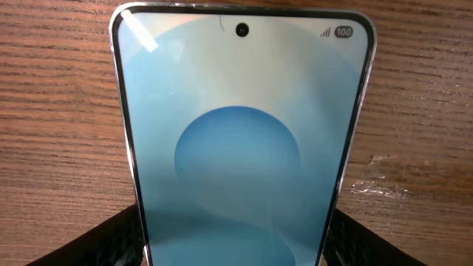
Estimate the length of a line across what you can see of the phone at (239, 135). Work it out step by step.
True size ≈ 6.9 cm
Opposite edges: (126, 133), (351, 138)
Apparent size = √((351 - 126)² + (138 - 133)²) = 225 px
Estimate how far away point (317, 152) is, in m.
0.07
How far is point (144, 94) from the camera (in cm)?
6.7
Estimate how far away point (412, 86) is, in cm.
7.7
